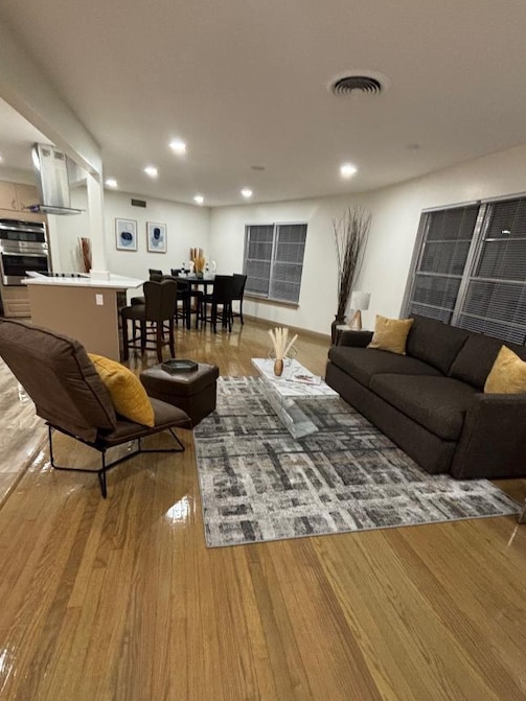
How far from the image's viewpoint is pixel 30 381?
6.27 ft

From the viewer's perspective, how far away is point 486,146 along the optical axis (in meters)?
3.58

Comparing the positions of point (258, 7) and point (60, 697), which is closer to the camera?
point (60, 697)

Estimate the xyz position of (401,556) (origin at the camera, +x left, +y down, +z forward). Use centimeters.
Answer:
(-71, 107, 171)

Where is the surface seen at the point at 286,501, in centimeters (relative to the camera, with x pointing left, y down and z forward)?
(-14, 93, 202)

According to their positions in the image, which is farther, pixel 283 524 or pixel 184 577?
pixel 283 524

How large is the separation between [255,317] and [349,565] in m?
7.17

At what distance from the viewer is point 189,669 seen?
1.11m

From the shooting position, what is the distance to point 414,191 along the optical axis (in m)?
4.97

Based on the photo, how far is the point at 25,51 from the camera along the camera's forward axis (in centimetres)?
243

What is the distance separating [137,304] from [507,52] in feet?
14.3

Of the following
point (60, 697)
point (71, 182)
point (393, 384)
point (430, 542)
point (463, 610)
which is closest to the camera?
point (60, 697)

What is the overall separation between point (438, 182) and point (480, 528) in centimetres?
407

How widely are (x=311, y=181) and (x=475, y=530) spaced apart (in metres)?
5.07

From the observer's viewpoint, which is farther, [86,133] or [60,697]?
[86,133]

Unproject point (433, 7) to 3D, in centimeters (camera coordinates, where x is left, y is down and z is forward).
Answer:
(-79, -157, 183)

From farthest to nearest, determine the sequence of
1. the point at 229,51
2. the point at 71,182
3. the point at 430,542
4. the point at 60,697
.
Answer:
the point at 71,182 → the point at 229,51 → the point at 430,542 → the point at 60,697

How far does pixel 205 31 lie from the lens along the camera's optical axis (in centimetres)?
212

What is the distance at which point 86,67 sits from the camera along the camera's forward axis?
8.52 feet

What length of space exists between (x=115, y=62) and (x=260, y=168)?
2782 mm

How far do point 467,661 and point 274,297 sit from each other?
718 cm

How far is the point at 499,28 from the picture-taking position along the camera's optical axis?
6.36 ft

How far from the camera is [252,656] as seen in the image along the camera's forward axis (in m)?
1.17
